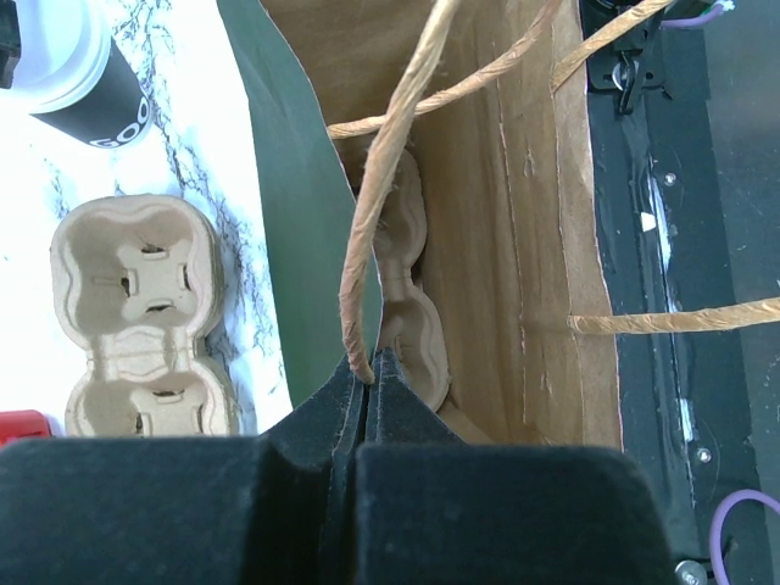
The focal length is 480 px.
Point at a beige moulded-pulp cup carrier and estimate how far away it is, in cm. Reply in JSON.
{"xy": [137, 267], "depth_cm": 35.4}
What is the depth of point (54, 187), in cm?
37.5
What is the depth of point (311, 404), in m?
0.097
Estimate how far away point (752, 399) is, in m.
0.410
